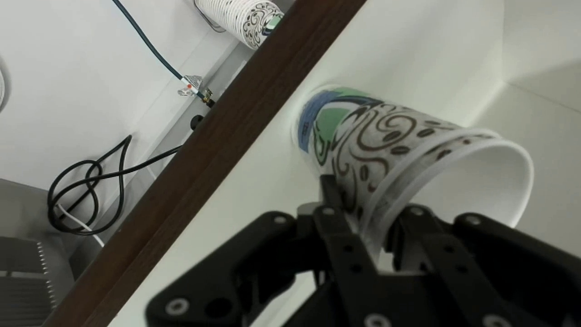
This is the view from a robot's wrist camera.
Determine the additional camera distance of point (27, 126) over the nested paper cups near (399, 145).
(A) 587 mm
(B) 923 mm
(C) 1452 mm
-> (A)
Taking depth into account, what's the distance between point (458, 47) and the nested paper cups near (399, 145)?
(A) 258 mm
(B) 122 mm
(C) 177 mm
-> (A)
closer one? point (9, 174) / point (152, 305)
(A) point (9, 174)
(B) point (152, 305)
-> (B)
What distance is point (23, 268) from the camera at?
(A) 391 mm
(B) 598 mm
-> (B)
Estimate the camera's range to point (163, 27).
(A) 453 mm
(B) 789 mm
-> (B)
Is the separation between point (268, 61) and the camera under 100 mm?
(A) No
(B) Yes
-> (A)
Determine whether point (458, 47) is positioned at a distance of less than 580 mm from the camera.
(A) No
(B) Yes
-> (B)
